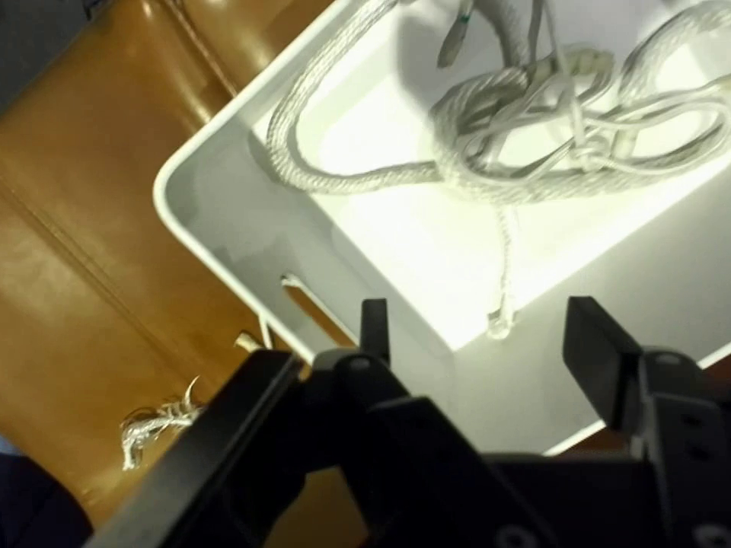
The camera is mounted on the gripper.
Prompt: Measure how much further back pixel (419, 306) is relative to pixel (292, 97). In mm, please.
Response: 135 mm

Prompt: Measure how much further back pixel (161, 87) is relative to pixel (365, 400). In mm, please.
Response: 332 mm

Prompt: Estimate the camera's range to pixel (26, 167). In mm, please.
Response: 491 mm

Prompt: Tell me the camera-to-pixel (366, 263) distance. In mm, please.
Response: 483 mm

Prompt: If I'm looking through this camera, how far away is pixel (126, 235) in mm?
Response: 511 mm

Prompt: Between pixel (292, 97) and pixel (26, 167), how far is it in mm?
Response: 274 mm

